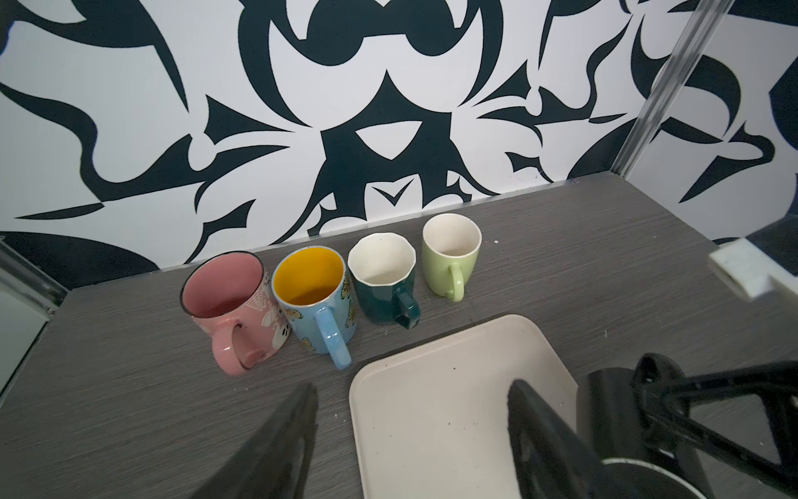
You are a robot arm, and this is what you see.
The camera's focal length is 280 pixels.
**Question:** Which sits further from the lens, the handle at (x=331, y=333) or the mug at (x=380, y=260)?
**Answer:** mug

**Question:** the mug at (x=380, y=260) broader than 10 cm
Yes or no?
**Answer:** No.

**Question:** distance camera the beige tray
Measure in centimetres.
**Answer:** 34.4

